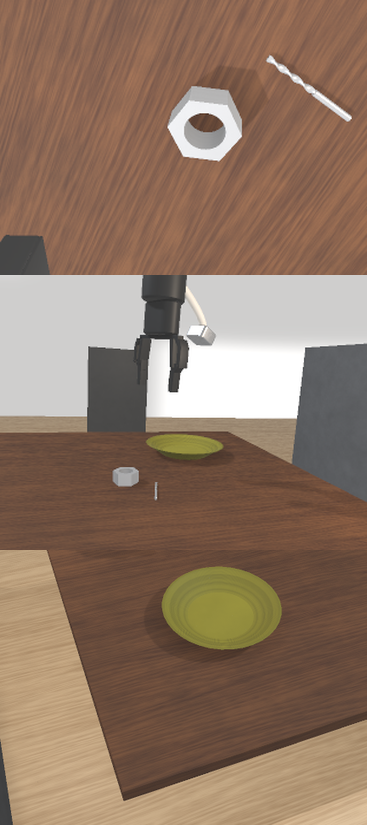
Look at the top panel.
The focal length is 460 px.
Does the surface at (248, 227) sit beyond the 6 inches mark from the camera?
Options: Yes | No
Yes
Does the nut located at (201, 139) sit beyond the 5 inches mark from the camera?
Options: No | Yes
Yes
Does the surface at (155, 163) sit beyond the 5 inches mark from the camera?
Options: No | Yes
Yes
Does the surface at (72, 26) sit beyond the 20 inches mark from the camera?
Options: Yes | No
No
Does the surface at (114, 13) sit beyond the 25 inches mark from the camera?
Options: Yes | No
No
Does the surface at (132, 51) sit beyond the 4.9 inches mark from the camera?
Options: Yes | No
Yes
